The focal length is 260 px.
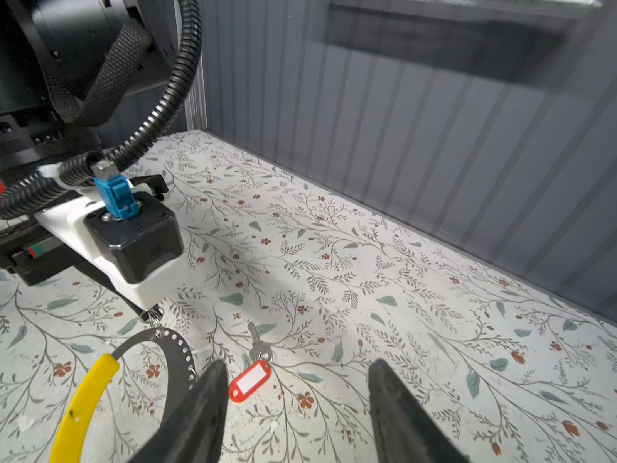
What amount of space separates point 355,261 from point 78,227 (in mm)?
386

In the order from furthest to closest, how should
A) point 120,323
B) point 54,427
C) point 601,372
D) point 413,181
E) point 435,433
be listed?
point 413,181, point 601,372, point 120,323, point 54,427, point 435,433

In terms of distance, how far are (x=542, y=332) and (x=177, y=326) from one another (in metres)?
0.51

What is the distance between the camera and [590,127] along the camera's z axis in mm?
381

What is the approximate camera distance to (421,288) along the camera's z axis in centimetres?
42.6

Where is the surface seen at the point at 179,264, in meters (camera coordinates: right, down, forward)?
(-0.069, 0.016, 0.137)

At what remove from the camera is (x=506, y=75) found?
406mm

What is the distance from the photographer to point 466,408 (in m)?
0.30

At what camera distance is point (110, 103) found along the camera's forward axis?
151 millimetres

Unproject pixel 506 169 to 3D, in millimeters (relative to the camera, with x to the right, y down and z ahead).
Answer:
(340, -101, 456)

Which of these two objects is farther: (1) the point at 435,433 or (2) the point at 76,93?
(2) the point at 76,93

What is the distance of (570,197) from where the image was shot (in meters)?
0.42

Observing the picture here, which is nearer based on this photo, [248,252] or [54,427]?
[54,427]

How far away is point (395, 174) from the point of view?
0.57 metres

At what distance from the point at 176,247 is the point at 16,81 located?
0.13m

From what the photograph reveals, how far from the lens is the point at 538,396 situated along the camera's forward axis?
12.60 inches

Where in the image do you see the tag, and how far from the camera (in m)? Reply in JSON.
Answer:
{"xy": [250, 381], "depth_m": 0.278}

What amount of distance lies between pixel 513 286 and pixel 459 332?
176 millimetres
